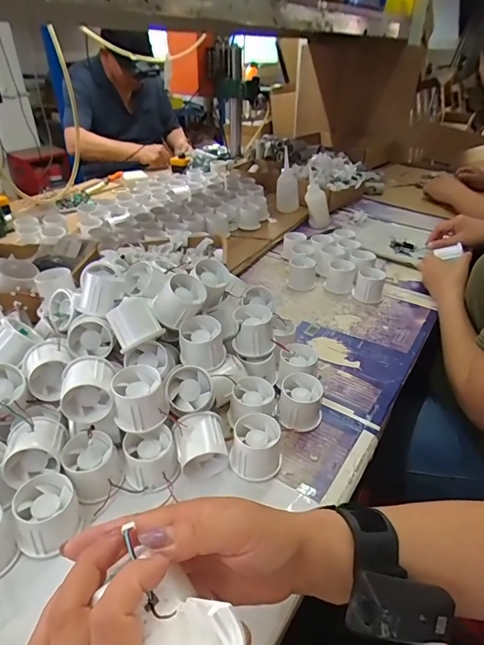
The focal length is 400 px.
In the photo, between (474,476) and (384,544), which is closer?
(384,544)

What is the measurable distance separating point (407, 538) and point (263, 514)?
12.3cm

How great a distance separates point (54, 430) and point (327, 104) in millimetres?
2010

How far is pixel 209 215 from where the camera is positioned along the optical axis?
1004 millimetres

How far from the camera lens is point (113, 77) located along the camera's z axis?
1.65 metres

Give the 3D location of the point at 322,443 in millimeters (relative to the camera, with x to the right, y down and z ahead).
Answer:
(96, 145, 478)

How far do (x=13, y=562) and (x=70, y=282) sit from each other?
377 mm

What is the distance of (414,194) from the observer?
1.26 m

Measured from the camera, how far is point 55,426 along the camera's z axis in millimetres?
423

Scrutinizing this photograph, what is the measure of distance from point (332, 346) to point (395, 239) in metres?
0.44

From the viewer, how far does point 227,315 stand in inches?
21.48

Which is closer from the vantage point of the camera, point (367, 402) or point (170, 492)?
point (170, 492)

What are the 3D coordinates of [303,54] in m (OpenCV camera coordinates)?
(0.245, -1.065, 1.587)

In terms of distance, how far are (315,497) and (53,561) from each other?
0.851 feet

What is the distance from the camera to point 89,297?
50.6 cm

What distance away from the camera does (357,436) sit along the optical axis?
48.4 cm

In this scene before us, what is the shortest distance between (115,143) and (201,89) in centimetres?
40.6

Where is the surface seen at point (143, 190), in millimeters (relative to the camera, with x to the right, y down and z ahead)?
(-292, -391, 1187)

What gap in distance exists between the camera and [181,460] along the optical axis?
0.41 meters

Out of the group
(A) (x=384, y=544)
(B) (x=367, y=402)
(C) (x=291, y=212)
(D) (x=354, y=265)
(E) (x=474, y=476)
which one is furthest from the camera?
(C) (x=291, y=212)

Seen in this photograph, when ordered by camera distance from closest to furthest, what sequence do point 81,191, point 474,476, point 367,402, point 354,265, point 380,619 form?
point 380,619, point 367,402, point 474,476, point 354,265, point 81,191

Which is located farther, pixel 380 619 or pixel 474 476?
pixel 474 476

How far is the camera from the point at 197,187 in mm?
1172
